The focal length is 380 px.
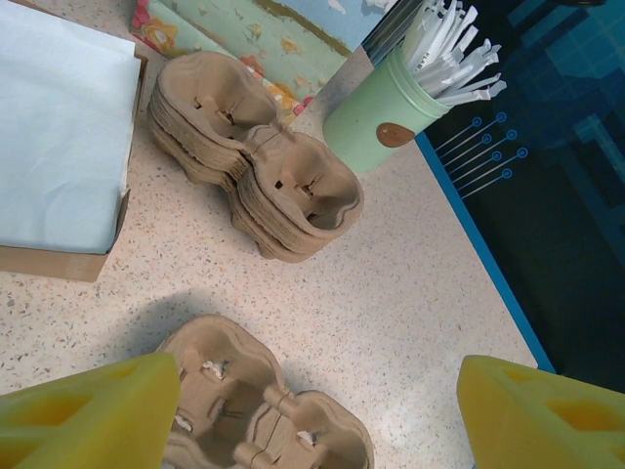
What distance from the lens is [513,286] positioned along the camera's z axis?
0.712 meters

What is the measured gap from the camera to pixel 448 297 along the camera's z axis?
0.575 meters

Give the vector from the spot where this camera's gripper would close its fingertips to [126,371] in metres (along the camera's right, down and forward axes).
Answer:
(-0.040, -0.006, -0.014)

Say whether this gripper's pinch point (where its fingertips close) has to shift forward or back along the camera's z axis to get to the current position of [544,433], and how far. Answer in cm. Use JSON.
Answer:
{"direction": "back", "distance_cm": 3.4}

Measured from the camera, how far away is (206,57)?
35.5cm

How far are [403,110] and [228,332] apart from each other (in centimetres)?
33.7

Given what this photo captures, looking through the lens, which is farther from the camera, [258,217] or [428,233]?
[428,233]

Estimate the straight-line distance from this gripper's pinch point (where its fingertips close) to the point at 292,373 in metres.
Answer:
0.298

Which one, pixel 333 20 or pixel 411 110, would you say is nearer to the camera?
pixel 333 20

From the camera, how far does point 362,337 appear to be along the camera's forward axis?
1.455 ft

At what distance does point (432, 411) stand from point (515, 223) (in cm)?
39.9

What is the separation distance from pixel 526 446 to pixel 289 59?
16.84 inches

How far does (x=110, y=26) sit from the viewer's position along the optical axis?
418mm

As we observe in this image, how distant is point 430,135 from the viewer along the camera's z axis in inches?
30.30

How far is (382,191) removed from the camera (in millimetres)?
589

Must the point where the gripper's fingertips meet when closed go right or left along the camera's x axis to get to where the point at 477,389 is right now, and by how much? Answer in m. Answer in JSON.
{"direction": "right", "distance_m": 0.035}

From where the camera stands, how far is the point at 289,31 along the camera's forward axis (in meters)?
0.394

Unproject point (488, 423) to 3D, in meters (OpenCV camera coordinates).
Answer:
(0.036, 0.039, 0.078)

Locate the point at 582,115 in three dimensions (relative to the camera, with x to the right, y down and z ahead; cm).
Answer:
(42.1, -18.4, 58.7)

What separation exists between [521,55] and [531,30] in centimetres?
3.7

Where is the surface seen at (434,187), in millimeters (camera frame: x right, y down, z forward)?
(221, -85, 691)

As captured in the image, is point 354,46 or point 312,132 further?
point 312,132

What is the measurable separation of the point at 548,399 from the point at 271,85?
44.4 centimetres

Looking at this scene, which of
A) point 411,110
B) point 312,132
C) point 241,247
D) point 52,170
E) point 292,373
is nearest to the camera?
point 52,170

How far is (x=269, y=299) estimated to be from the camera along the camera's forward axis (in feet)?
1.285

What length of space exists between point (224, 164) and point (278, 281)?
14.0 cm

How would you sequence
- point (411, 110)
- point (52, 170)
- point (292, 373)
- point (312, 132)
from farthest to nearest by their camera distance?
point (312, 132)
point (411, 110)
point (292, 373)
point (52, 170)
